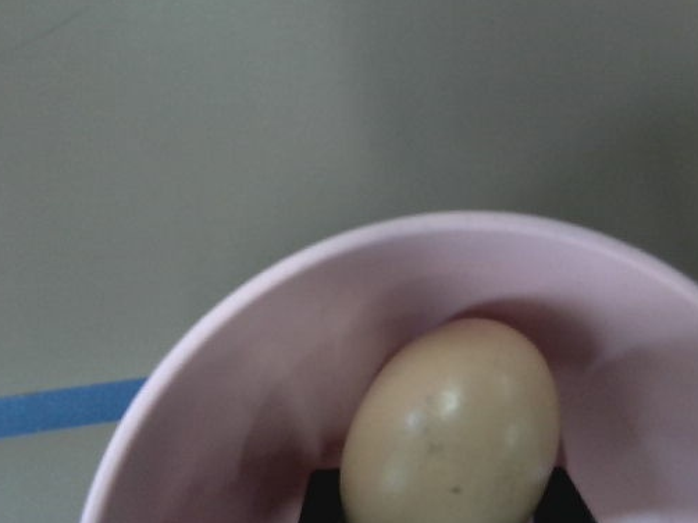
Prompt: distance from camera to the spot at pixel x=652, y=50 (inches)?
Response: ~6.9 inches

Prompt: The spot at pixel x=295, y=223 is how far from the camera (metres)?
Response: ~0.172 metres

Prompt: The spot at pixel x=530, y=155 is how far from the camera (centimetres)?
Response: ~17.2 centimetres

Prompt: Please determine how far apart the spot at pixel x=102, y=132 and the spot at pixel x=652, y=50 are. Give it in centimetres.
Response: ~15.1 centimetres

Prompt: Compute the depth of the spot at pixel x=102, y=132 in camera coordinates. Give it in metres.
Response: ~0.175 metres

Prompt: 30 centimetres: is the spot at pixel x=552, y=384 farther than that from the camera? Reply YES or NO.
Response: NO

